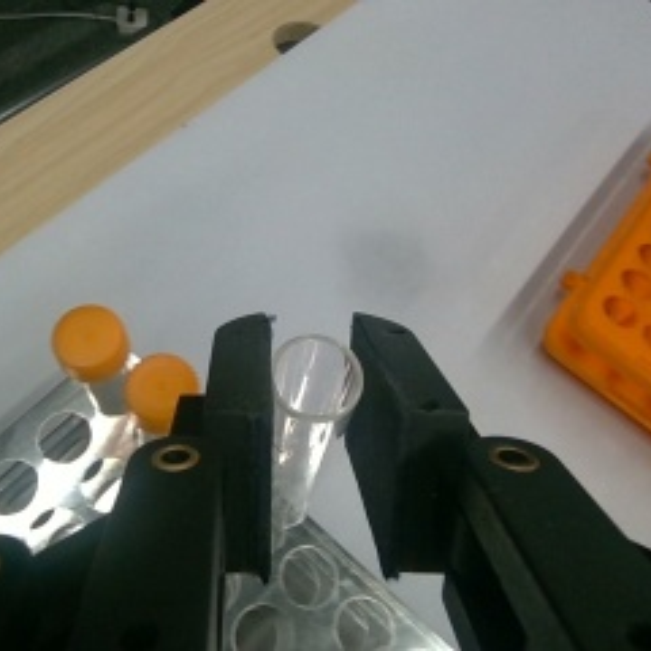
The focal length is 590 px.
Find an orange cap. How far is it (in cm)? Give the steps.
Position in the image: (161, 378)
Endpoints: (139, 415), (180, 358)
Span in pixels = √((180 - 139)² + (415 - 358)²) = 70 px
Actual span ≈ 1.9 cm
Depth = focal length · actual span / span in pixels = 590 · 1.9 / 70 = 16.0 cm
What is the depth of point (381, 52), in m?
0.430
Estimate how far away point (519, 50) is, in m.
0.449
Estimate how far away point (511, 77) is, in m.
0.434
